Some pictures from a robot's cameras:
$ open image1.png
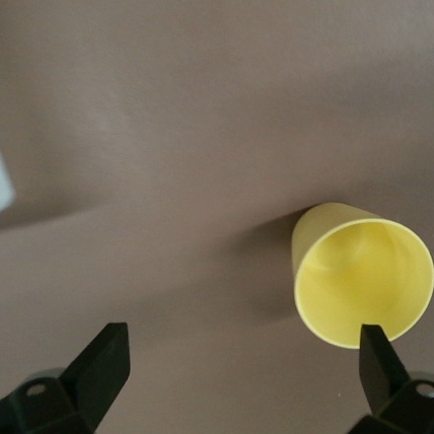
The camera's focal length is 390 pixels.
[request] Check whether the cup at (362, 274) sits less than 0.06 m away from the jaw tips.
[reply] no
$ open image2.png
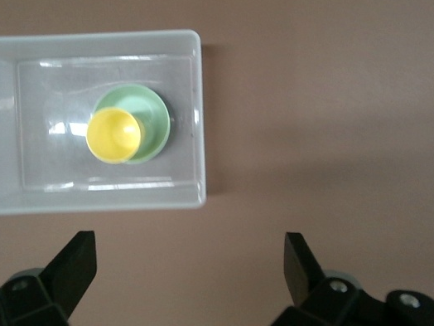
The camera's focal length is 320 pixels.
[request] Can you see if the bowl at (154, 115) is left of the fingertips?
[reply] yes
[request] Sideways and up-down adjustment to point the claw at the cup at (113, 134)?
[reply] 0.128 m to the left, then 0.030 m up
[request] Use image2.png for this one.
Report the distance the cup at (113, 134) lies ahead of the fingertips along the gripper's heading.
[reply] 0.298 m
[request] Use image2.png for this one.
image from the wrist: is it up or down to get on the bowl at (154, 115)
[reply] up
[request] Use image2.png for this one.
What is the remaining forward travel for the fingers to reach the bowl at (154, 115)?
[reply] 0.377 m
